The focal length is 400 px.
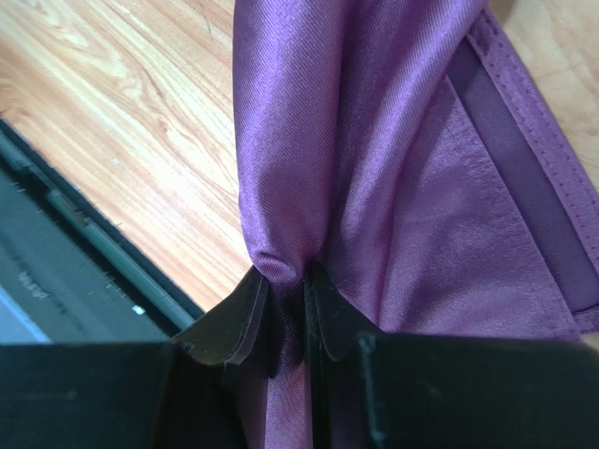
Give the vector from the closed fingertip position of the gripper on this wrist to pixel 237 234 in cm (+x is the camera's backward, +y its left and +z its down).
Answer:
(-2.5, 2.1, -1.2)

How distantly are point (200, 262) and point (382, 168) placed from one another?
0.358 feet

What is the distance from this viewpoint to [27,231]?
0.868ft

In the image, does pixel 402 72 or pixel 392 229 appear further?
pixel 392 229

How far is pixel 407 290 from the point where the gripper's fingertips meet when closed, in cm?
4.4

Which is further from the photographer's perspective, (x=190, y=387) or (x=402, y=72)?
(x=402, y=72)

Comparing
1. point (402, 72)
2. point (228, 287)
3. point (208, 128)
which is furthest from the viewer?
point (228, 287)

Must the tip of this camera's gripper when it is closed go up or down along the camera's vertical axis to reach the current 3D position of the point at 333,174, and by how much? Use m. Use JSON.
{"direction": "up", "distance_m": 0.033}

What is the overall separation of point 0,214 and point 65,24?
165 millimetres

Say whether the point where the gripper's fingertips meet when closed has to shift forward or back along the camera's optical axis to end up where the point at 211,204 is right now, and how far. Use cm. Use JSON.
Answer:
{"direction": "forward", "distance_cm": 2.7}

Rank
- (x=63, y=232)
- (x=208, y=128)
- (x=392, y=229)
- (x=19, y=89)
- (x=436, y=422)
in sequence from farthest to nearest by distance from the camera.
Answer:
(x=63, y=232)
(x=19, y=89)
(x=208, y=128)
(x=392, y=229)
(x=436, y=422)

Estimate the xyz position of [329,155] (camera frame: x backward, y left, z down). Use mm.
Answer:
(-123, -9, -21)

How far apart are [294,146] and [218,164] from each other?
0.193 feet

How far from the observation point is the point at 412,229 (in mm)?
131

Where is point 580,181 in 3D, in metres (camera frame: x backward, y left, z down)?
(-0.106, -0.073, -0.011)

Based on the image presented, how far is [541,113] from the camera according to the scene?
0.105 meters

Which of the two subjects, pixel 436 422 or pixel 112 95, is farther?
pixel 112 95

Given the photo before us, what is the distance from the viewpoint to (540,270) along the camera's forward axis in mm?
117

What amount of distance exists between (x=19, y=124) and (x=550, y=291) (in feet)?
0.891

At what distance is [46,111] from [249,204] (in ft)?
0.524

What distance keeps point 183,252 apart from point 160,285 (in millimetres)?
38

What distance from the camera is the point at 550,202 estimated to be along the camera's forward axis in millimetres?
111

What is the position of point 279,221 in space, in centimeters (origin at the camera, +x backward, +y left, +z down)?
(-12.1, 0.6, -0.1)

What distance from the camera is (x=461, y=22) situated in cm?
10.2

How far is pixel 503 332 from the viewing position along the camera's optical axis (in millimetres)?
129

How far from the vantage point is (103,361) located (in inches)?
1.29

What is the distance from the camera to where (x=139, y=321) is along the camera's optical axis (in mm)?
237
